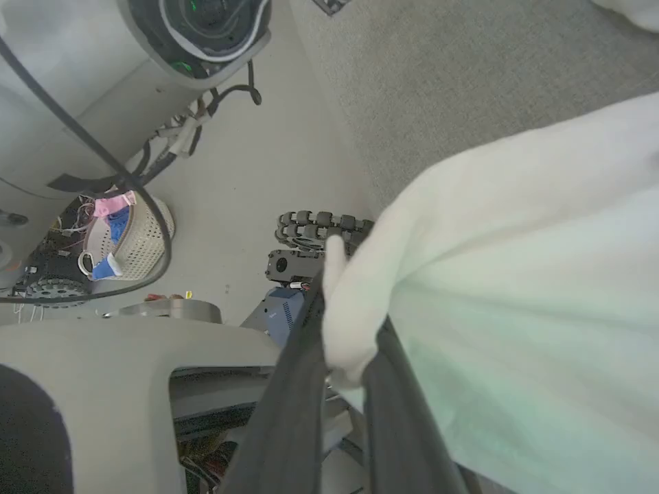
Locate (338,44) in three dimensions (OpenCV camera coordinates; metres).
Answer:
(0.008, -0.169, 0.280)

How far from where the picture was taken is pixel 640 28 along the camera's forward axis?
0.479 ft

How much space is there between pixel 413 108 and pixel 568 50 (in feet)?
0.28

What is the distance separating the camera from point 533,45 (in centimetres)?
17.4

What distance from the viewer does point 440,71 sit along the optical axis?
0.683 ft

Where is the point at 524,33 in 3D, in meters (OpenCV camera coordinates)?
(0.105, -0.115, 0.177)

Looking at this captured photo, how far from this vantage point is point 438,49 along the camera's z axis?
0.690 feet

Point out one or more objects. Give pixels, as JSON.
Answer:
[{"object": "small basket", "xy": [131, 241]}, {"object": "garment", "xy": [576, 274]}]

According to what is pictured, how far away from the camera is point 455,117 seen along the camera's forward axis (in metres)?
0.20

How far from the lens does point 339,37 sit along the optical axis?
28.0 cm

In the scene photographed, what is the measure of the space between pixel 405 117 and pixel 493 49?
0.201 feet

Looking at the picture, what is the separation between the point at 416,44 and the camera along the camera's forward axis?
222mm

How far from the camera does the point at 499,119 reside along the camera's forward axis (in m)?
0.18

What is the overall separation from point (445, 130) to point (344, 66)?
0.12 metres
